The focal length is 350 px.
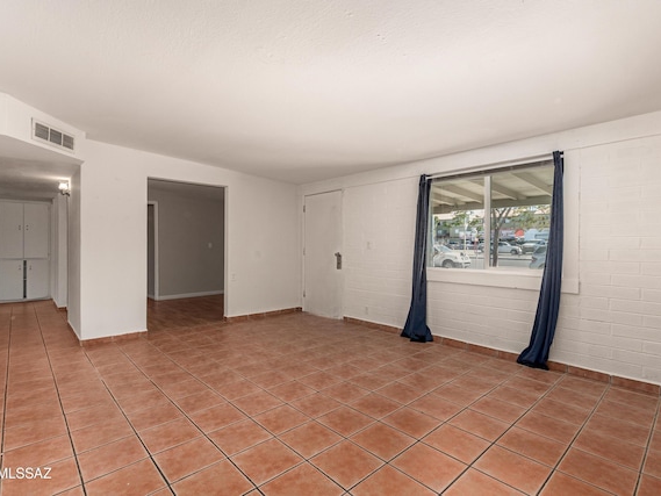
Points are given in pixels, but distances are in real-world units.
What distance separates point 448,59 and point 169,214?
7.30 metres

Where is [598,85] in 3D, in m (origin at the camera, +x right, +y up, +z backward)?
(1.98, 1.20, -2.63)

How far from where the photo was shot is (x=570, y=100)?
2895 millimetres

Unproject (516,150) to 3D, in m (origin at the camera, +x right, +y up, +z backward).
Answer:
(2.07, 1.09, -3.94)

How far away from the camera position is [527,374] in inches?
140

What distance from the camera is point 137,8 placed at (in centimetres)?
178

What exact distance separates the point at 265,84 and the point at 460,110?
1.71 m

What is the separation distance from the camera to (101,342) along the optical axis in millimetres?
4276

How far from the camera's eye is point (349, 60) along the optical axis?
2.29 m

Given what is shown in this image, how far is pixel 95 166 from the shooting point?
4.24 m

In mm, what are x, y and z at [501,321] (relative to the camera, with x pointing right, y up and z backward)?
(1981, -851, -4107)

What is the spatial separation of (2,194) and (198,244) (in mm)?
3707

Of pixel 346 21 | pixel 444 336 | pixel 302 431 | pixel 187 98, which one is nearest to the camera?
pixel 346 21

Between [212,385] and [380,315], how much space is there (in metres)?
2.90

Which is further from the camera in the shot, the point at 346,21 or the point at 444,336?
the point at 444,336

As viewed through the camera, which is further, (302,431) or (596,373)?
(596,373)

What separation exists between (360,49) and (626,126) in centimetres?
278

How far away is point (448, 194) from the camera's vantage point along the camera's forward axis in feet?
15.5

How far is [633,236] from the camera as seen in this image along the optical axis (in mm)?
3264

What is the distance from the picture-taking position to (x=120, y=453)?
2.07 m

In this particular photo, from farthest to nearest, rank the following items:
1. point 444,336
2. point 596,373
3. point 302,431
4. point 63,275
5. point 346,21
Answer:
point 63,275
point 444,336
point 596,373
point 302,431
point 346,21

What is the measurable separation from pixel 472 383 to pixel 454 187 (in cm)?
251
